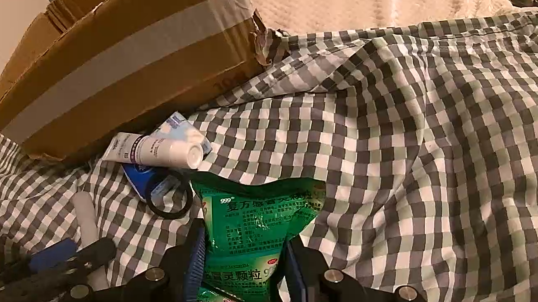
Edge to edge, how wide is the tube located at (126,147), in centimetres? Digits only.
2.3
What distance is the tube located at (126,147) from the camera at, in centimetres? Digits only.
21.0
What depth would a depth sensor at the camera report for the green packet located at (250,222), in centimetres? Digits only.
10.6
